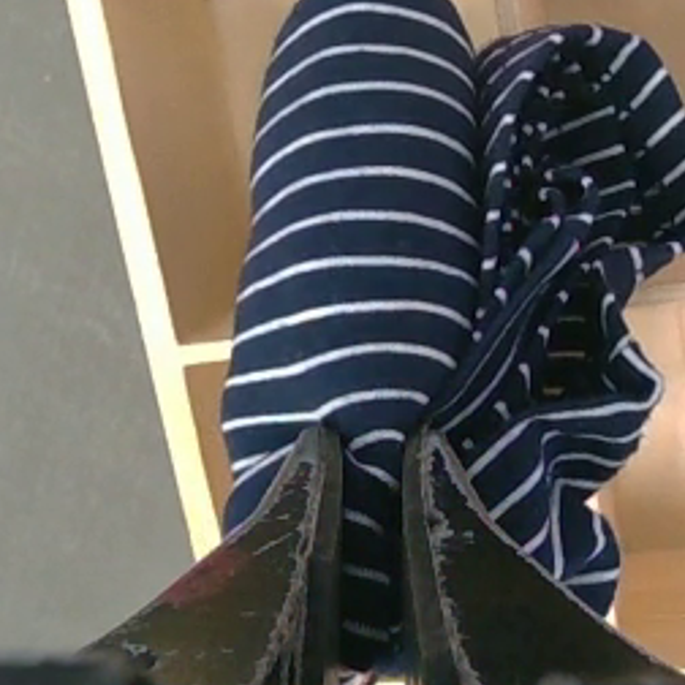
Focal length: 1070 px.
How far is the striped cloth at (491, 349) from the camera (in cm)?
15.0
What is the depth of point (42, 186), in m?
0.263
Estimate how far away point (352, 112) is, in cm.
14.6
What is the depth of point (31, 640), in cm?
29.8
